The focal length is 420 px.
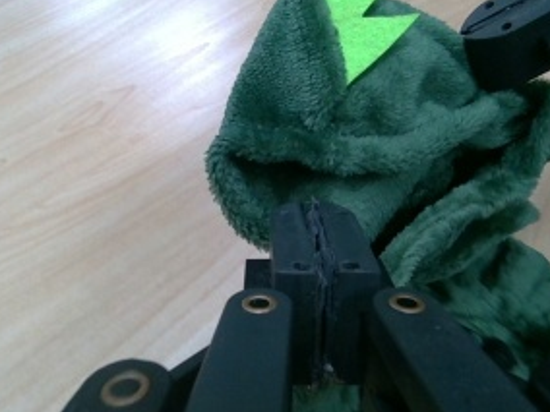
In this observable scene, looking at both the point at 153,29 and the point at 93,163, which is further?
the point at 153,29

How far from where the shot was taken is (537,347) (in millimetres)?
174

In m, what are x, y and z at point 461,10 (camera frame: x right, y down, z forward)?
(0.159, -0.167, 0.363)

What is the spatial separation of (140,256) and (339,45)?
0.517 ft

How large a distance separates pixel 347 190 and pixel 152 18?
311 mm

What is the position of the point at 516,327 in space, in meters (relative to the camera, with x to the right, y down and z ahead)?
(0.101, 0.051, 0.177)

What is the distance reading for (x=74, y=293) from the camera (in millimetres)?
215

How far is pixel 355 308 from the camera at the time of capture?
0.07 meters

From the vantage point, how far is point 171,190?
25.3 centimetres

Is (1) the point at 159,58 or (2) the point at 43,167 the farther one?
(1) the point at 159,58

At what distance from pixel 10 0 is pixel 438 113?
40.4cm

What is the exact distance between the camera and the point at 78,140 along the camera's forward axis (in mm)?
275

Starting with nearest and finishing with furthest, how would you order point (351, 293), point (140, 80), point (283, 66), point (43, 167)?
1. point (351, 293)
2. point (283, 66)
3. point (43, 167)
4. point (140, 80)

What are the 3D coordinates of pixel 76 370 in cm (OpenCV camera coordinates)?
(-9.3, 7.7, 19.3)

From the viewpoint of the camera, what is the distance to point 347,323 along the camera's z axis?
7.6cm

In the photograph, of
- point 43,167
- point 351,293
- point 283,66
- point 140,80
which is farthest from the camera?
point 140,80

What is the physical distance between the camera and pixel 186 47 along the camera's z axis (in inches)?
13.05

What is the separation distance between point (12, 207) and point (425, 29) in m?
0.24

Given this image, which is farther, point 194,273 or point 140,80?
point 140,80

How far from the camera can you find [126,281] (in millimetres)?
219

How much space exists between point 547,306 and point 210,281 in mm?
155

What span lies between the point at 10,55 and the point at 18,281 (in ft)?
0.67

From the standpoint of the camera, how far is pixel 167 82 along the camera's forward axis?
30.9 centimetres
